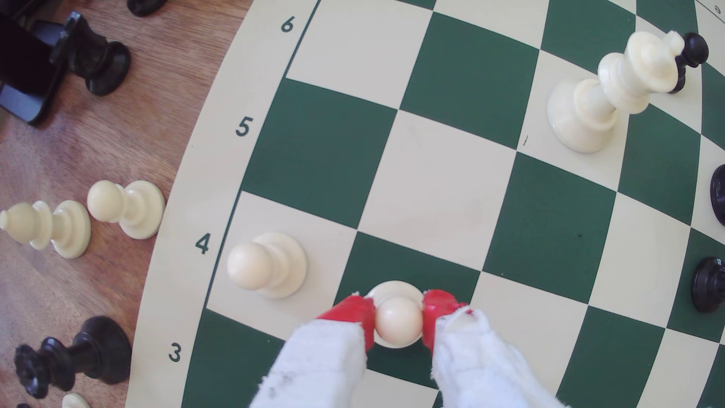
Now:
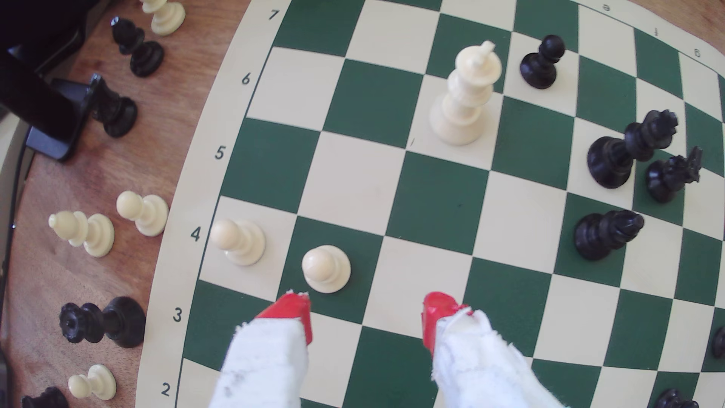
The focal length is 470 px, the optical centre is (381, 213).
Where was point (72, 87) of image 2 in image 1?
[54, 30]
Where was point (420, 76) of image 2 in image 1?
[535, 51]
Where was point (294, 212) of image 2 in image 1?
[352, 226]
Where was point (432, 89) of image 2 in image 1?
[552, 72]
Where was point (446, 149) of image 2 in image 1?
[568, 156]
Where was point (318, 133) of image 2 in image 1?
[394, 111]
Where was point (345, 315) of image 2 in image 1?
[414, 376]
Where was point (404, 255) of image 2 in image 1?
[505, 299]
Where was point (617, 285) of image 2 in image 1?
[718, 340]
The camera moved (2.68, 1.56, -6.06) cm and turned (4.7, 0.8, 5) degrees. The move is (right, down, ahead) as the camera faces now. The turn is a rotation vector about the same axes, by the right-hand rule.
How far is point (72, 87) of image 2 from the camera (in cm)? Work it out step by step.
Same point in image 1: (54, 30)
Lens distortion: too large to triangulate
Depth by eye ~ 20.0 cm
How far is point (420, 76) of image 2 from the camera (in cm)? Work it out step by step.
Same point in image 1: (535, 51)
Lens distortion: too large to triangulate
Depth by eye ~ 20.1 cm
